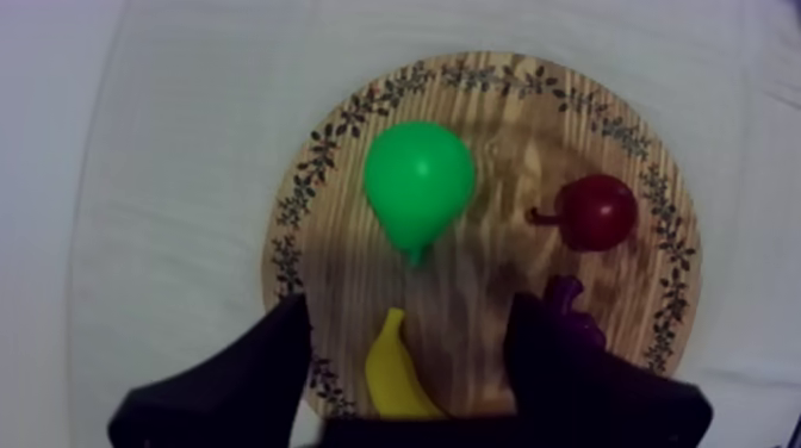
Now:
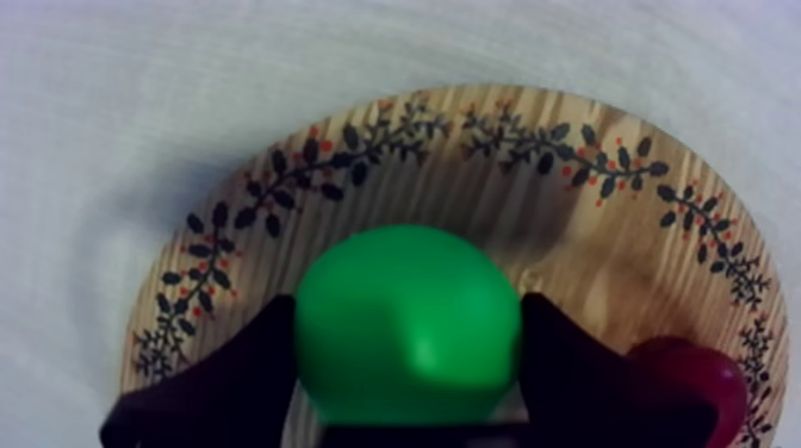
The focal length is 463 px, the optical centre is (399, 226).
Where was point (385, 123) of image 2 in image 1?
[404, 77]
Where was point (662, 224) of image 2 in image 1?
[560, 110]
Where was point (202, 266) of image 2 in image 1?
[319, 157]
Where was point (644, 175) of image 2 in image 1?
[542, 85]
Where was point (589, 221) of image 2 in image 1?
[515, 112]
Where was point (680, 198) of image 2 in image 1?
[568, 95]
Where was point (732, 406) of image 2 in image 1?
[619, 200]
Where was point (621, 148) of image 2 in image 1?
[526, 73]
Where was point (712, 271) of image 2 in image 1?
[603, 135]
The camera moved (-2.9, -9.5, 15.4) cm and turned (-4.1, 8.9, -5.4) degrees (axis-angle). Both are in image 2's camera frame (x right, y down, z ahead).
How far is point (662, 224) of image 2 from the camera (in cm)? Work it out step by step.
Match in image 1: (560, 110)
Lens distortion: too large to triangulate
Depth by eye ≈ 16.2 cm
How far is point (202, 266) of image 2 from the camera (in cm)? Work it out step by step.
Match in image 1: (319, 157)
Lens distortion: too large to triangulate
Depth by eye ≈ 15.6 cm
